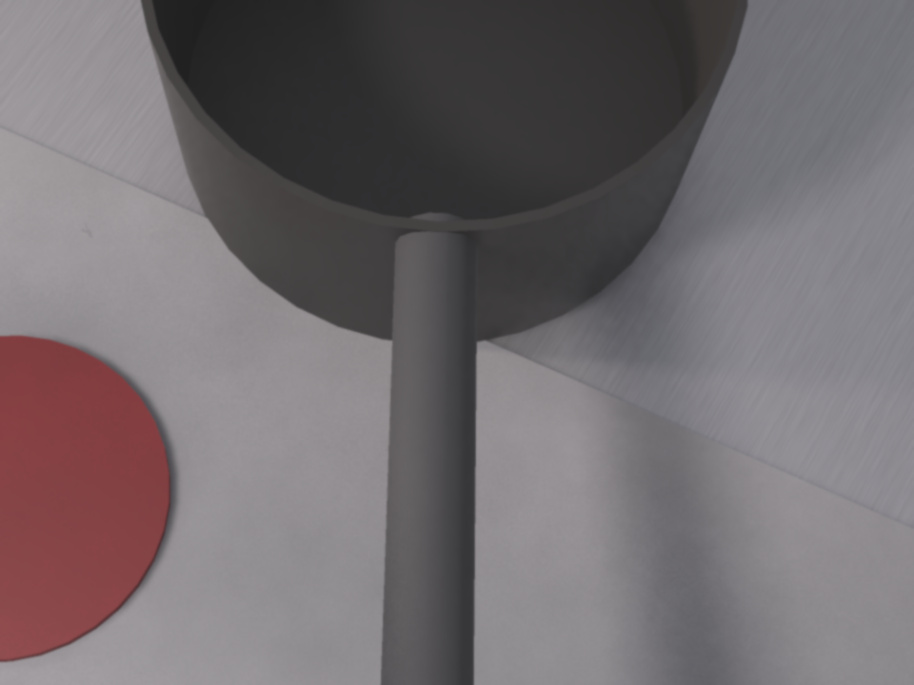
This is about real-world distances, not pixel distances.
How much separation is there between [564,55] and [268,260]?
0.411 feet

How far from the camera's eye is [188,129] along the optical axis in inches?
21.55

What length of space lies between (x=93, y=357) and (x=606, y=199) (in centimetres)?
17.1

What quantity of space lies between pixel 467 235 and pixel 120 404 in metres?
0.135

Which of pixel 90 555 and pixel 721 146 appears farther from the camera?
pixel 721 146

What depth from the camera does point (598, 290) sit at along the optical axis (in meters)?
0.610

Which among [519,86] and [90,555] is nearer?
[90,555]

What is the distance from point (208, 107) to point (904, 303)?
228mm

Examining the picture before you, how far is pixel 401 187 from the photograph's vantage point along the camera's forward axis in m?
0.618

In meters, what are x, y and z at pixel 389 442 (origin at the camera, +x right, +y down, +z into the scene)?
(-0.017, 0.025, 0.494)

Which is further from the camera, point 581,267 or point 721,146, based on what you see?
point 721,146

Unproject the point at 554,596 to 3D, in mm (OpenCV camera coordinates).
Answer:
(29, 75, 580)

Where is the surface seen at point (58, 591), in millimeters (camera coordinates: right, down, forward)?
(-116, 72, 571)

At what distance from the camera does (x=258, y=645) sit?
1.875 ft

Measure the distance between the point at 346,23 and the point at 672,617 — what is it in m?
0.218

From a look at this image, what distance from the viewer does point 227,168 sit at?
1.760 ft

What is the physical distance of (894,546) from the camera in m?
0.589

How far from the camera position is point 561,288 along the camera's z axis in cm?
58.2

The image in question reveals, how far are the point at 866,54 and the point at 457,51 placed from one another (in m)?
0.135

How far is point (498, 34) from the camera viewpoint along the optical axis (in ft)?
2.093

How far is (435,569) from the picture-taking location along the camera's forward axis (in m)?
0.466
